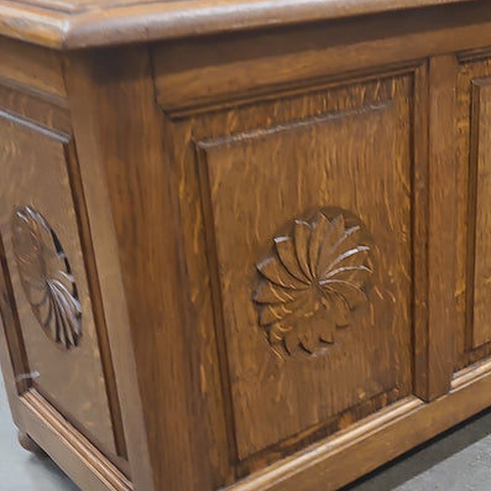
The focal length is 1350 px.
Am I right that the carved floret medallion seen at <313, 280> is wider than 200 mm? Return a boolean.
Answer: False
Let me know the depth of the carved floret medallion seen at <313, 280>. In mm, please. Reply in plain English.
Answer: The carved floret medallion seen at <313, 280> appears at a camera distance of 1198 mm.
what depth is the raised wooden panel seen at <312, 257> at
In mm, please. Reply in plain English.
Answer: The raised wooden panel seen at <312, 257> appears at a camera distance of 1191 mm.
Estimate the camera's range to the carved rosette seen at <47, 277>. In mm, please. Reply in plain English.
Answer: From the viewpoint of this photo, the carved rosette seen at <47, 277> is 1207 mm away.
